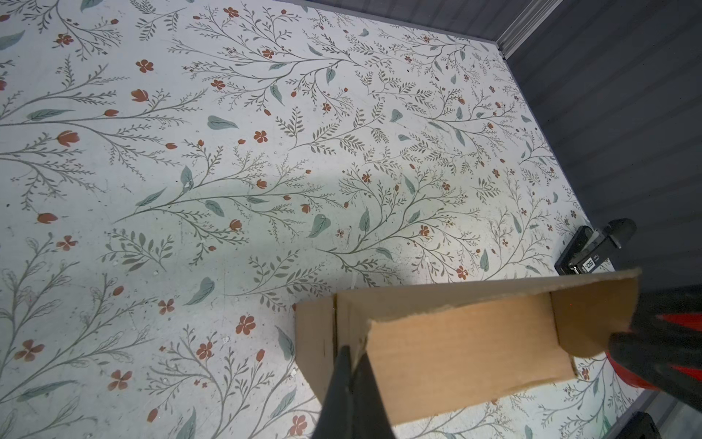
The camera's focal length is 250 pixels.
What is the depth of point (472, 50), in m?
0.558
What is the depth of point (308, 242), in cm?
27.6
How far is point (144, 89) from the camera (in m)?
0.267
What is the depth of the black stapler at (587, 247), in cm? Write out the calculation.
Physical span ≈ 14.7 cm
Edge pixels: (557, 272), (624, 218)
Span in the image = √((624 − 557)² + (272 − 218)²) = 86 px
Depth = focal length × physical span ÷ span in the image = 250 × 14.7 ÷ 86 = 42.7 cm
